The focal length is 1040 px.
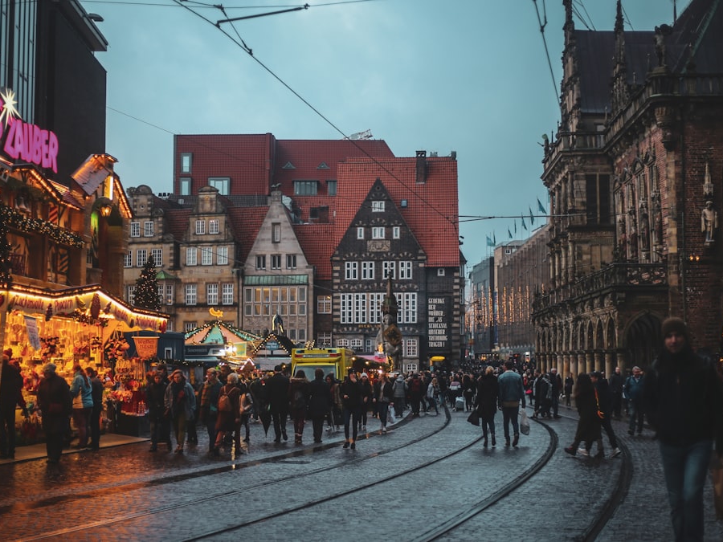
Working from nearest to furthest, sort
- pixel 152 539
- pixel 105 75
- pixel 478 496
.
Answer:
1. pixel 152 539
2. pixel 478 496
3. pixel 105 75

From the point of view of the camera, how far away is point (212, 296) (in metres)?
72.0

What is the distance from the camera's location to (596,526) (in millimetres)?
10223

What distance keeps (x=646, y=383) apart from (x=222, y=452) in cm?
1379

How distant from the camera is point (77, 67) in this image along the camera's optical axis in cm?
3692

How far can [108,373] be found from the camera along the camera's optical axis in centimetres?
2496

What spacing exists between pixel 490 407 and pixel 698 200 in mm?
26392

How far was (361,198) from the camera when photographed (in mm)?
77628

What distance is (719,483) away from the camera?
590 cm

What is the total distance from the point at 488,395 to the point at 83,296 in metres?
8.82

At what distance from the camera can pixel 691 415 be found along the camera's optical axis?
24.0 feet

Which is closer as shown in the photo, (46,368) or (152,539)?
(152,539)

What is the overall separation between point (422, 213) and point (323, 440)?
5364cm

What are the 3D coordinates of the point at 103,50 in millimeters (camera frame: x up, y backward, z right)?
(8780, -41289, -10265)

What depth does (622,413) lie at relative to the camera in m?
38.5

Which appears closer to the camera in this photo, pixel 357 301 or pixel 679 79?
pixel 679 79

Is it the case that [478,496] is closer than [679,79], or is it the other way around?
[478,496]

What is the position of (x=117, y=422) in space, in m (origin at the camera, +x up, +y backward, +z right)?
(-3.62, -24.76, -5.81)

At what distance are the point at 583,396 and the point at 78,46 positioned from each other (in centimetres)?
2559

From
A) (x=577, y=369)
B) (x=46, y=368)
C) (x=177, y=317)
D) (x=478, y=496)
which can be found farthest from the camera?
(x=177, y=317)

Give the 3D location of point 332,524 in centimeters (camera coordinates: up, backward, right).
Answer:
(-253, -1037, -28)

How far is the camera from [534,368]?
251 ft

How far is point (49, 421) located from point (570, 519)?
10116 millimetres
